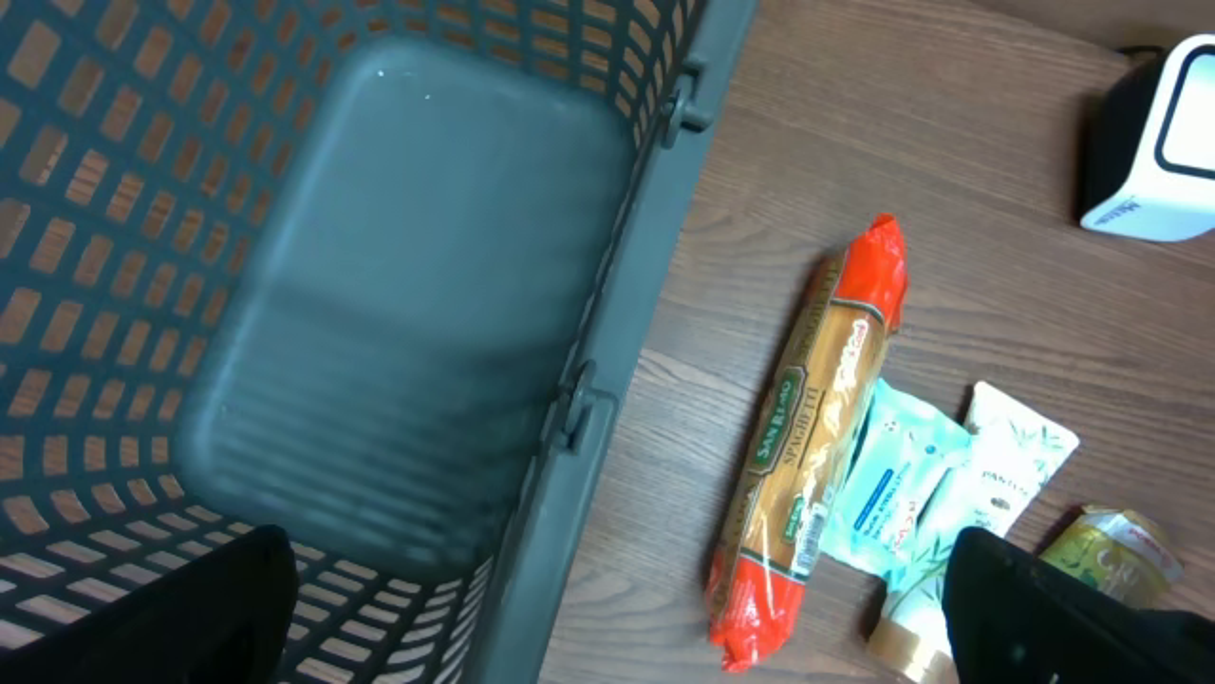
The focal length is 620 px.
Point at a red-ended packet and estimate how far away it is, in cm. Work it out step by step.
Location: (821, 388)
Edge pixels: (757, 425), (849, 457)
Apparent span = √((849 − 757)² + (457 − 425)²) = 97 px
Real span ≈ 6.3 cm
Distance = focal length × real span ÷ apparent span = 620 × 6.3 ÷ 97 = 40.3 cm
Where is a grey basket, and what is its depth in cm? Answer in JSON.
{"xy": [348, 196], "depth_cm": 44.2}
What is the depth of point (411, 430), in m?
0.419
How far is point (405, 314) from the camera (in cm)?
43.1
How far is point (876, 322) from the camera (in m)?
0.414
